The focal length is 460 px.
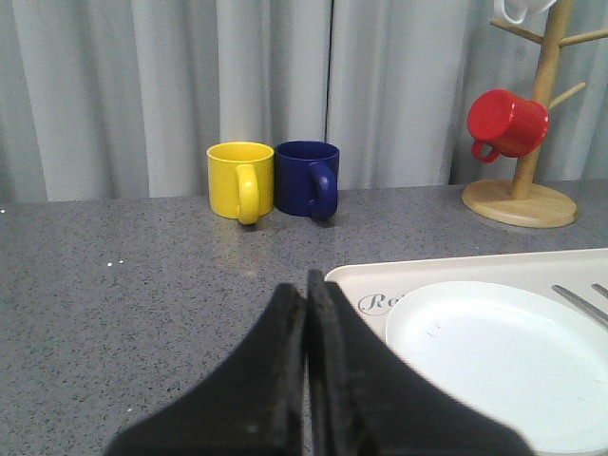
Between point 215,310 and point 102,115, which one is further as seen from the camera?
point 102,115

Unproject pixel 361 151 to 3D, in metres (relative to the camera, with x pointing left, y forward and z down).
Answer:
(-0.085, 0.703, -0.084)

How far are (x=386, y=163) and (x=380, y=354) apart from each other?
655 millimetres

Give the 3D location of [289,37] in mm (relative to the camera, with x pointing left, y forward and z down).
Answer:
(21, 627, -227)

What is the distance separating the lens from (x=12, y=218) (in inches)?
24.12

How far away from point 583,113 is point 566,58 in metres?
0.09

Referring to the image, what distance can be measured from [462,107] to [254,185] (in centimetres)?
34.6

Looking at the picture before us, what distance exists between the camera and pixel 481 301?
0.44m

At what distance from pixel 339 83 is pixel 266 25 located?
4.98 inches

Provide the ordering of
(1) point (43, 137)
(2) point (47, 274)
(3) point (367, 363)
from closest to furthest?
1. (3) point (367, 363)
2. (2) point (47, 274)
3. (1) point (43, 137)

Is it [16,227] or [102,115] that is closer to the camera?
[16,227]

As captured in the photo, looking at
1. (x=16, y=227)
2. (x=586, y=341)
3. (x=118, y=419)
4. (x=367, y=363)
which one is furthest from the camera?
(x=16, y=227)

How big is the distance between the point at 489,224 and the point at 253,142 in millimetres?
343

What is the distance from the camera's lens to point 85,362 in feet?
1.22

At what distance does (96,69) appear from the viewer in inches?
25.26

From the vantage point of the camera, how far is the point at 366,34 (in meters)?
0.63

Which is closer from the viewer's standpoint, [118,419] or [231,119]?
[118,419]

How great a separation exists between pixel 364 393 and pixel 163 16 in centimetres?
62.5

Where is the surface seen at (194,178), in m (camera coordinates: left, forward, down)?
(0.165, 0.696, -0.043)

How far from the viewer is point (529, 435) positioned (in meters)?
0.31

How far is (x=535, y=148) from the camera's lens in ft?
1.90

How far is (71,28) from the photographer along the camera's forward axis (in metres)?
0.60

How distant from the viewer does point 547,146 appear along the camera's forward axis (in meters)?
0.75
